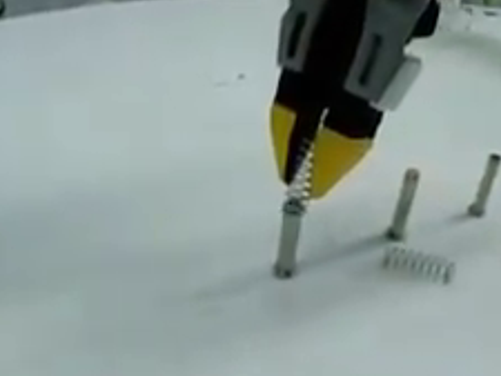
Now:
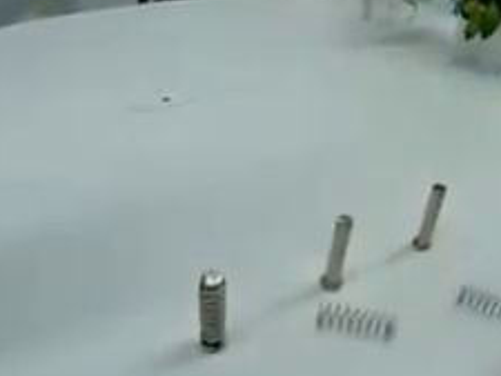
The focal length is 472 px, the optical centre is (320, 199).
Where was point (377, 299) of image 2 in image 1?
[437, 249]
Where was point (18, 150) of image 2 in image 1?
[101, 109]
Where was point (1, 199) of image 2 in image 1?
[85, 147]
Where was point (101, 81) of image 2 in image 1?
[177, 58]
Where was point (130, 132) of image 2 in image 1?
[208, 101]
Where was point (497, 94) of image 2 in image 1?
out of view
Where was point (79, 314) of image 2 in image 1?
[161, 242]
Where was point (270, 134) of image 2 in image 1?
hidden
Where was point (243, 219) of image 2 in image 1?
hidden
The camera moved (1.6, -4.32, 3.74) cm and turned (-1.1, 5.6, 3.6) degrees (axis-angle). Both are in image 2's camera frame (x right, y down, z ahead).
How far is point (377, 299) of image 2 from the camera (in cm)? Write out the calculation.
In image 1: (437, 249)
Lens distortion: small
With the camera's turn undone = (437, 249) rotated by (1.1, -5.6, -3.6) degrees = (391, 233)
Disparity in y = 233 - 299 = -66 px
Pixels from centre = 233 - 199 = 34 px
Depth = (focal length · move down - pixels from centre · move ahead) / disparity = (472 · (-4.32) - 34 · 3.74) / (-66) = (-2039.04 - 127.16) / (-66) = -2166.2 / (-66) = 32.8 cm
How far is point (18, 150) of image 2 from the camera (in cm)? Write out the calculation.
In image 1: (101, 109)
Lens distortion: too large to triangulate
Estimated depth ≈ 42.9 cm
